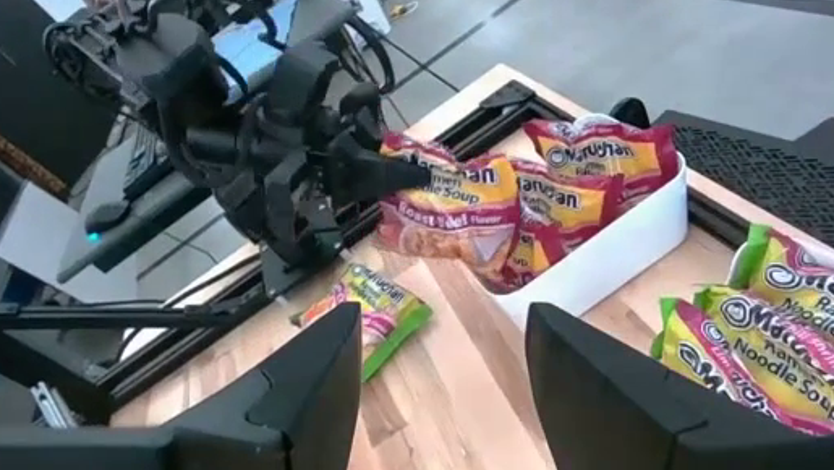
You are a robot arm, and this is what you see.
depth to the lime chili shrimp packet at column 449, row 219 - 42 cm
left or right the green-edged Maruchan noodle packet at column 395, row 313 - Left
the green-edged Maruchan noodle packet at column 395, row 313 camera depth - 55 cm
sideways move to the lime chili shrimp packet at column 449, row 219 - 3 cm right
